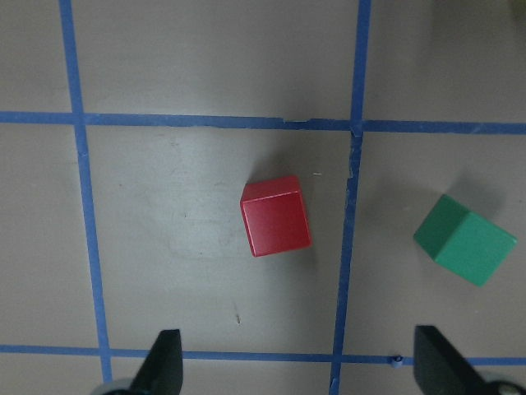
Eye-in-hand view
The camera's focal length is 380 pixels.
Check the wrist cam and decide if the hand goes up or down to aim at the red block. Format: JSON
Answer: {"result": "up"}
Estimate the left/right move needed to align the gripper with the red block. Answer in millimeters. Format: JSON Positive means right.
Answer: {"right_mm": -7}
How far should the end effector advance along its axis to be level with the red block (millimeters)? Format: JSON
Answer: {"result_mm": 139}
